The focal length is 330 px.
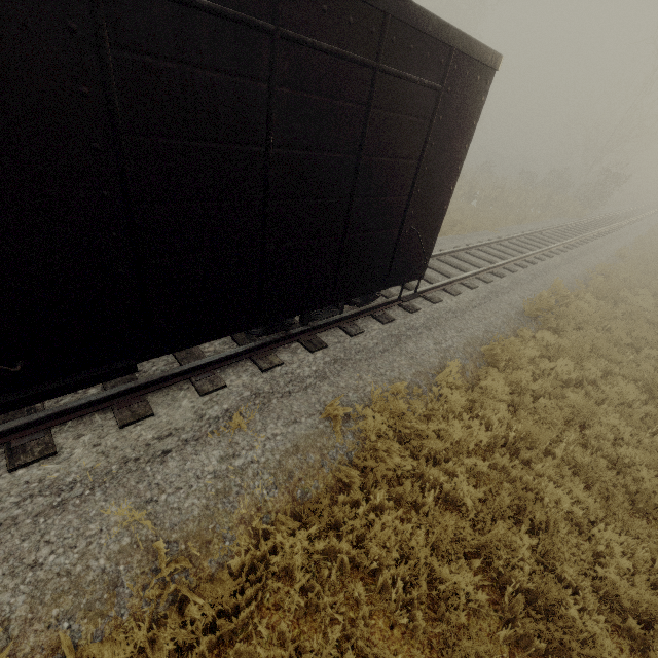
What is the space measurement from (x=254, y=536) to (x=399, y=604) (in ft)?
5.56

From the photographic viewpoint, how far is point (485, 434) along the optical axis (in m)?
5.20

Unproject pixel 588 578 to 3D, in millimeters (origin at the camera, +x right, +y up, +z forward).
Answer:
(3050, -2929, 3865)

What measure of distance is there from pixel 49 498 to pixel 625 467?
841cm

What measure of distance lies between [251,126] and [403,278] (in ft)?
13.3

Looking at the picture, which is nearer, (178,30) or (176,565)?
(178,30)

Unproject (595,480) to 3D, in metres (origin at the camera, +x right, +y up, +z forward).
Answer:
(4.30, -2.45, 5.30)

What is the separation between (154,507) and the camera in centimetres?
360

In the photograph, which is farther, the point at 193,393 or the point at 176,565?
the point at 193,393

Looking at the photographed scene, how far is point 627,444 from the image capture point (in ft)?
20.0

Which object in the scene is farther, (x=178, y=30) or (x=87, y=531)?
(x=87, y=531)

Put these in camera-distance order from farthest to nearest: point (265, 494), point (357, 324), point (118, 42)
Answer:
1. point (357, 324)
2. point (265, 494)
3. point (118, 42)

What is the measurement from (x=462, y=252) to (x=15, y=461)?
43.3 feet

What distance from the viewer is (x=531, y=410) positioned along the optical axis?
21.4 ft

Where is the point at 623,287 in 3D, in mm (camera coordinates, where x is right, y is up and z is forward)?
(11296, 1597, 12617)

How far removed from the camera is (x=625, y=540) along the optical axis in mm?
4387

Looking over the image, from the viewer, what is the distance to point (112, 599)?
3035mm

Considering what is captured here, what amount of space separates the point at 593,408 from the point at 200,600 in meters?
7.08

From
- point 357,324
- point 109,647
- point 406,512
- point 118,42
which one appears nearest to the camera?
point 118,42

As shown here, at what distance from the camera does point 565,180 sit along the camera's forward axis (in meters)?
32.9

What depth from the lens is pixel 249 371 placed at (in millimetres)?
5395

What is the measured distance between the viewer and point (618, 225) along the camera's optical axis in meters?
25.1
